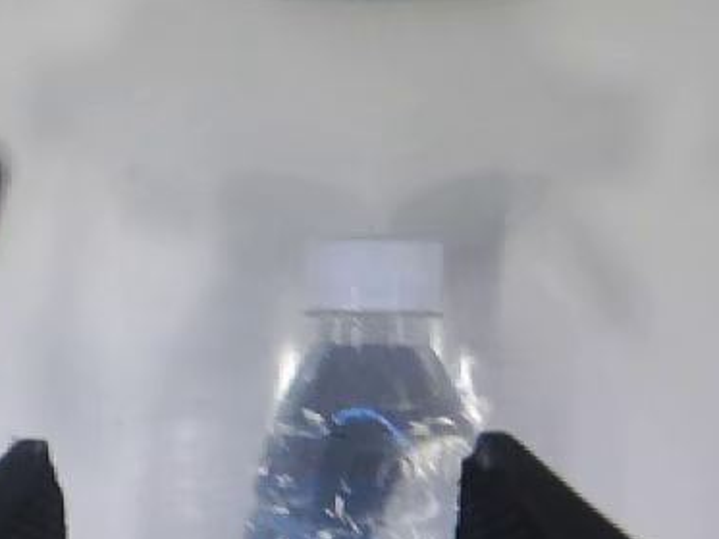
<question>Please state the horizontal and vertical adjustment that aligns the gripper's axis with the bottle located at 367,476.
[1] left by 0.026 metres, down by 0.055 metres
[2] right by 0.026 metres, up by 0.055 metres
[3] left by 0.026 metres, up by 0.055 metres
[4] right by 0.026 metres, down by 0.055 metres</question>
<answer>4</answer>
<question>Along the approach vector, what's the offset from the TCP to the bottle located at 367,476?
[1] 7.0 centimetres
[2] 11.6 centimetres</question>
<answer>1</answer>
